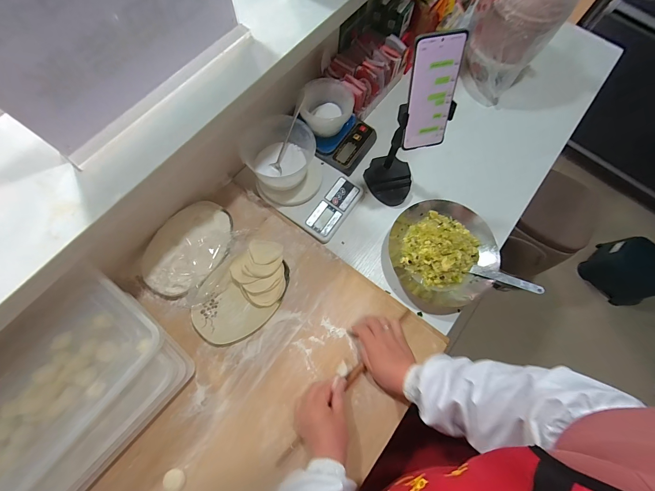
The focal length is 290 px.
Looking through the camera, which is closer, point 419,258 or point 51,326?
point 51,326

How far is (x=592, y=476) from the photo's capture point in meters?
0.183

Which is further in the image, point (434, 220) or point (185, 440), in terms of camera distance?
point (434, 220)

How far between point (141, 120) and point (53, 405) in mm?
397

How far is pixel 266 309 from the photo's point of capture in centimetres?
56.4

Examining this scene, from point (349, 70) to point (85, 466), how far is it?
34.01 inches

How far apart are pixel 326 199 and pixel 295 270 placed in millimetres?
174

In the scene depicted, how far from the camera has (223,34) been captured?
420 mm

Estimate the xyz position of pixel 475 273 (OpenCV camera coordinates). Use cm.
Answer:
(30.6, 5.9, 60.1)

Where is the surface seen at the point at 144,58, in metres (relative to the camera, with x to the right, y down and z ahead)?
(-0.220, -0.226, 0.351)

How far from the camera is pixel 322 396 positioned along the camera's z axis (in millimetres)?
464

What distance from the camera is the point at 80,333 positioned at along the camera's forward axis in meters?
0.434

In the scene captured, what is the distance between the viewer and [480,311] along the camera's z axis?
172.3 cm

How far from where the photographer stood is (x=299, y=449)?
491 millimetres

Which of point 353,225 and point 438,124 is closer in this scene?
point 438,124

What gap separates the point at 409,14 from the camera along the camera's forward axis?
72.1 cm

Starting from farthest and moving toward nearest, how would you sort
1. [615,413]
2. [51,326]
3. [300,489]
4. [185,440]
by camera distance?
[185,440]
[51,326]
[300,489]
[615,413]

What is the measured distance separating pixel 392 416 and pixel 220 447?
30.2 cm

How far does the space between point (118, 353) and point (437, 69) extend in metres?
0.614

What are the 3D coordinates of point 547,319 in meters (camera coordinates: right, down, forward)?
(1.136, 0.383, 1.499)

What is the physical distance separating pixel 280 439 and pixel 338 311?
23.8 centimetres

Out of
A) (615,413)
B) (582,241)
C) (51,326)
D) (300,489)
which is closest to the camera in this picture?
(615,413)

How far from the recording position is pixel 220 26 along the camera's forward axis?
0.409 metres
